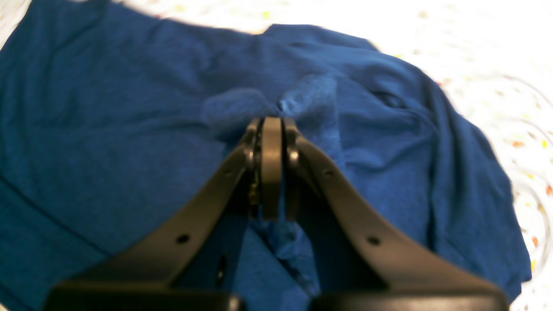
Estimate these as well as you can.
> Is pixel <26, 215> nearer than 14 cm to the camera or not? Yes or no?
No
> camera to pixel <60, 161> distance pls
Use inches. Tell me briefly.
The depth of pixel <60, 161> is 9.4 in.
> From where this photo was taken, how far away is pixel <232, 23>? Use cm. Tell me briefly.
Pixel <232, 23> sits 26.1 cm from the camera.
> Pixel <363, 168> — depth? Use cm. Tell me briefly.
The distance between the lens and pixel <363, 168> is 24.3 cm.
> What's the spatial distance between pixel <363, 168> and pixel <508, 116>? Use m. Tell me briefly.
Taking depth into account, pixel <363, 168> and pixel <508, 116> are 0.175 m apart.
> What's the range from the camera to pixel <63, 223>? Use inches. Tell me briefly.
In camera coordinates, pixel <63, 223> has a depth of 9.2 in.
